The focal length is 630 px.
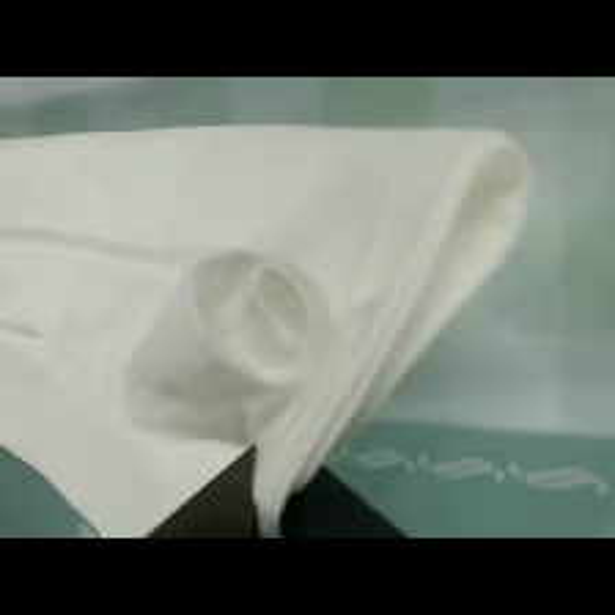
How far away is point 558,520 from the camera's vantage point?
241mm

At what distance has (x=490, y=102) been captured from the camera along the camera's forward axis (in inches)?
7.79

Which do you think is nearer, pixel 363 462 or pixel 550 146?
pixel 550 146

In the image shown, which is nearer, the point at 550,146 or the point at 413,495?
the point at 550,146

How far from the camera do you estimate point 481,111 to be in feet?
0.656

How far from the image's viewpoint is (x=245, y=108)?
0.245 meters

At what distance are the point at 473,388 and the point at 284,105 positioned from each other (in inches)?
5.06

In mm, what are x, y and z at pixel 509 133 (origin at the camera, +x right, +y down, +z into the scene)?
(76, -66, 198)

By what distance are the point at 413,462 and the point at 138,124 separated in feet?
0.615

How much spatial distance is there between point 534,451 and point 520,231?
8.3 centimetres

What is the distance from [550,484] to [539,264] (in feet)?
0.280

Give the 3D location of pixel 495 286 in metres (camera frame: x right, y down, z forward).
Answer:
(0.080, -0.019, 0.221)

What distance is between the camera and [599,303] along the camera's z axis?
205 mm

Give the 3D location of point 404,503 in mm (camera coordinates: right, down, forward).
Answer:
(60, 70, 273)

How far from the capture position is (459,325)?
233 mm

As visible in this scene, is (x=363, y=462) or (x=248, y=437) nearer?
(x=248, y=437)

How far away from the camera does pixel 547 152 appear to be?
195mm

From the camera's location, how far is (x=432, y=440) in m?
0.256

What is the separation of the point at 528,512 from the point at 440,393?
2.24 inches

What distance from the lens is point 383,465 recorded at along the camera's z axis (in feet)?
0.892

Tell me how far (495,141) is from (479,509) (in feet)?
0.472
